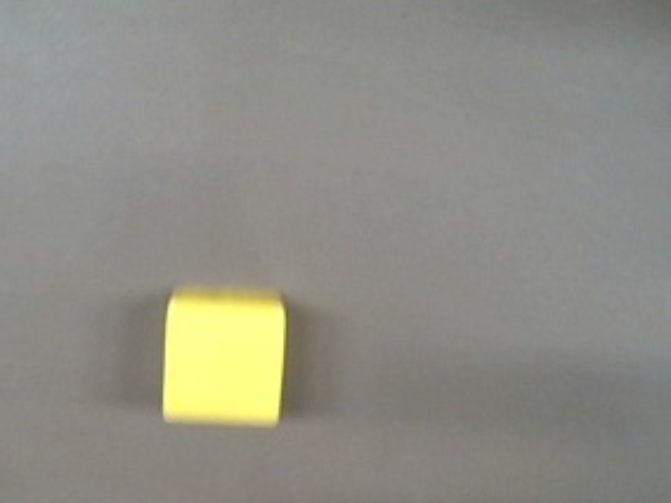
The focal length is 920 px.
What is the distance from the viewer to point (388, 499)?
17.54 inches

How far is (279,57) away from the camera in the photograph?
425mm

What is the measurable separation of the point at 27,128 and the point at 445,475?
0.850 feet

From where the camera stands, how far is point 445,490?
44.7 cm

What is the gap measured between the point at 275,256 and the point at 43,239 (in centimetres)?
11.0

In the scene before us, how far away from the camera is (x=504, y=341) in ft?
1.46

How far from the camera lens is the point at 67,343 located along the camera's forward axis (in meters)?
0.43

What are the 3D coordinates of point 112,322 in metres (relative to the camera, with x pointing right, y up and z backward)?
(-0.107, -0.034, -0.428)

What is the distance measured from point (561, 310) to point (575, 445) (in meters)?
0.07

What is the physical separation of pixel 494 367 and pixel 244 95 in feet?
0.57

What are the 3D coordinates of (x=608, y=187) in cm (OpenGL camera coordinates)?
(12.4, 2.8, -44.2)

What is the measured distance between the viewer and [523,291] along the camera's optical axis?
44.3 cm

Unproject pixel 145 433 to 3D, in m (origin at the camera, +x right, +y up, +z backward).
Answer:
(-0.093, -0.089, -0.433)

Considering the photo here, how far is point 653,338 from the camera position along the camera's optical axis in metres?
0.45

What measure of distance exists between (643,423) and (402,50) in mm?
211

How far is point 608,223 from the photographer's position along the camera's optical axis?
443 mm

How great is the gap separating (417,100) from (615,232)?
111mm

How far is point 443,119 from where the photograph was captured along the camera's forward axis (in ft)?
1.42
